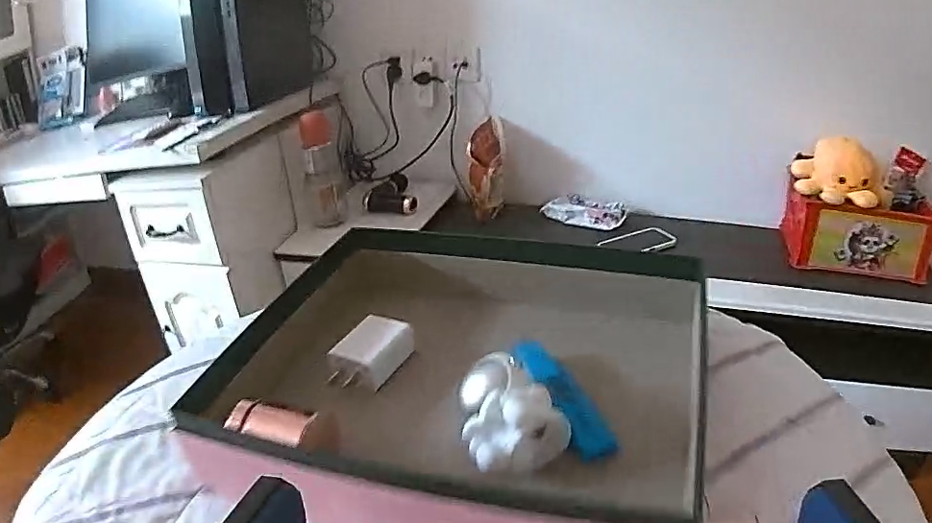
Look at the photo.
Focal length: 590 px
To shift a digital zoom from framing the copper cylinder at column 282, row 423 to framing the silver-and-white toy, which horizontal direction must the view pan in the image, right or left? right
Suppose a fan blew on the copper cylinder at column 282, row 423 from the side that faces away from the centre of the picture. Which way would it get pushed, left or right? right
